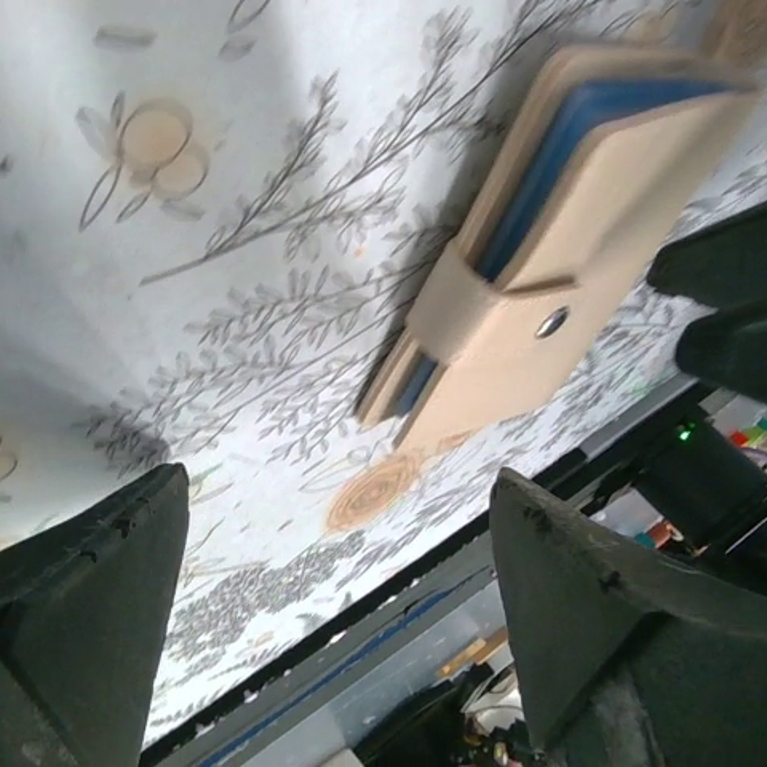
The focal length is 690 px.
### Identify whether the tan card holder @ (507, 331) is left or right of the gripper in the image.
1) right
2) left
1

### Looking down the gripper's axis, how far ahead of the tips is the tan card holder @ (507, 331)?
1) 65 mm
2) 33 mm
2

